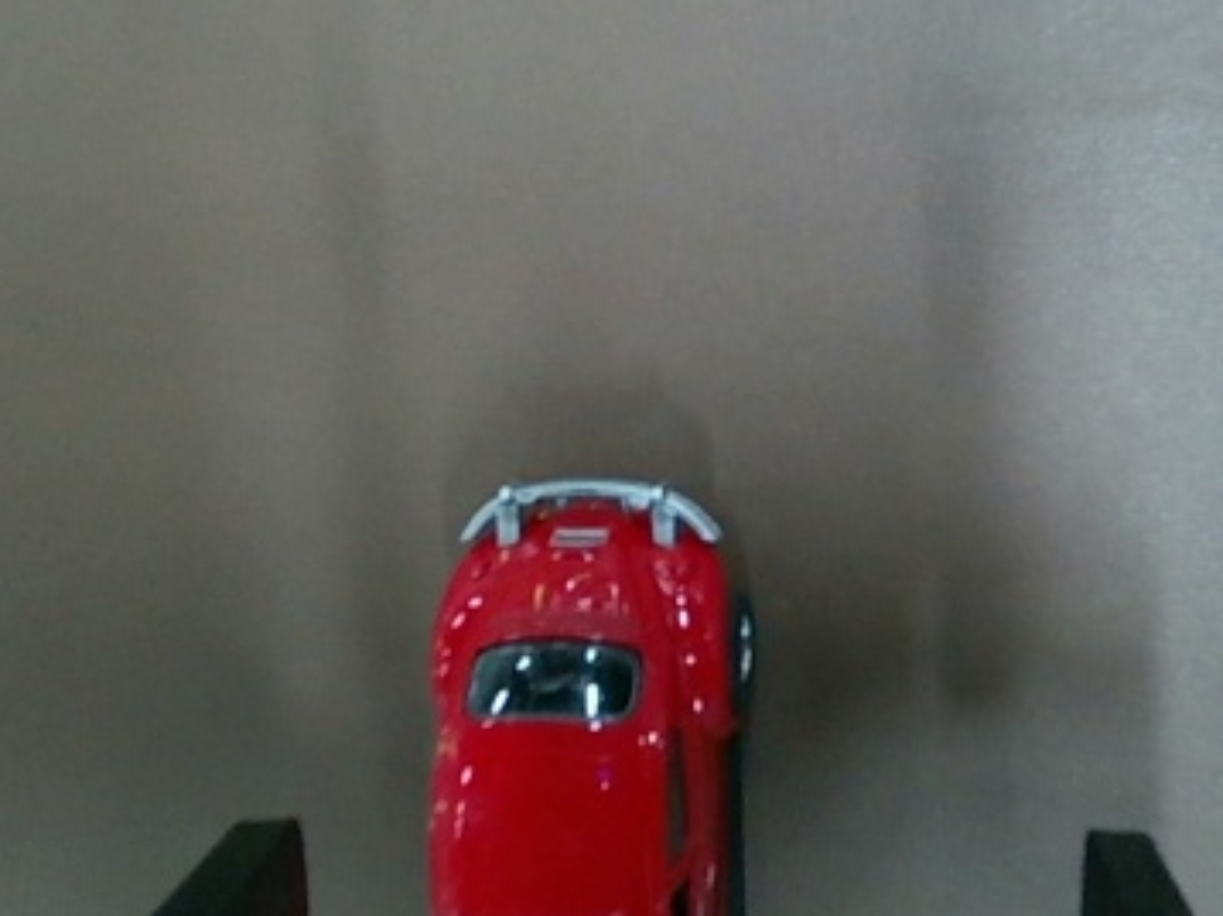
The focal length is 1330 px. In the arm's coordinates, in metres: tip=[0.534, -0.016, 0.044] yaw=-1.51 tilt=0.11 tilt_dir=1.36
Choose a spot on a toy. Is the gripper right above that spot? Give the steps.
Toy: at (589, 839)
Going straight down, the gripper lands at: (736, 781)
Offset right in the picture ≈ -0.016 m
Offset up in the picture ≈ 0.000 m
Picture right, in the arm's axes = (cos(yaw), sin(yaw)) = (cos(-1.51), sin(-1.51)) = (0.061, -0.998)
Picture up, in the arm's axes = (-sin(yaw), cos(yaw)) = (0.998, 0.061)
Move = offset right × picture right + offset up × picture up = -0.016 × (0.061, -0.998) + 0.000 × (0.998, 0.061) = (-0.001, 0.016) m
New position = tip + move = (0.534, -0.016) + (-0.001, 0.016) = (0.533, 0.000) m
Distance to move = √((-0.001)² + 0.016²) = 0.016 m
Lined up (within 0.02 m)? 0.016 < 0.02, so yes
